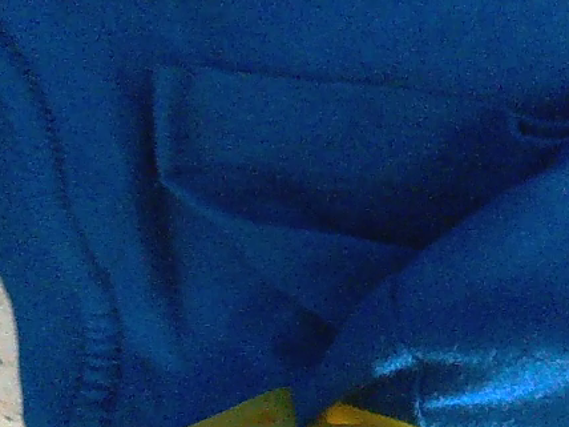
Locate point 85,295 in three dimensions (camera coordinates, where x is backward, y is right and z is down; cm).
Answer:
(-12.0, -4.6, 1.9)

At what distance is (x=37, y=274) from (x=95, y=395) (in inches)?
1.31

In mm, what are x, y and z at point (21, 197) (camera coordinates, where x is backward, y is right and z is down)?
(-114, -58, -3)

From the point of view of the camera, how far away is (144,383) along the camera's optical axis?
0.13m

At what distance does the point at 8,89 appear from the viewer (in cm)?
10.8

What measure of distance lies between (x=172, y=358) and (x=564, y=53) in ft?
0.35

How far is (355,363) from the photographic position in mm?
93

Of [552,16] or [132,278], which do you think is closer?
[552,16]

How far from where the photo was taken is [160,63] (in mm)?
105

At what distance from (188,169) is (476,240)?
2.35 inches

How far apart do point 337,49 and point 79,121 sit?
55 mm

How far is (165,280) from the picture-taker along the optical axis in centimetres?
11.8

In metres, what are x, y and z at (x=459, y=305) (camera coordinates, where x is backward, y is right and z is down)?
(-0.095, 0.033, 0.017)

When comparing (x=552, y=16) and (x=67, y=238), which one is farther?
(x=67, y=238)

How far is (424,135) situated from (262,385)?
66 millimetres

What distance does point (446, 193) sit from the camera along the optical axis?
105mm

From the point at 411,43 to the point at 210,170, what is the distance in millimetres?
47

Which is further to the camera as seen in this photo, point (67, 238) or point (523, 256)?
point (67, 238)

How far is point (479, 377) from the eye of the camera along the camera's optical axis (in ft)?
0.32

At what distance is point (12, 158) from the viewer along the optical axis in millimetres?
112

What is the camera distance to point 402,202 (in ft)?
0.35
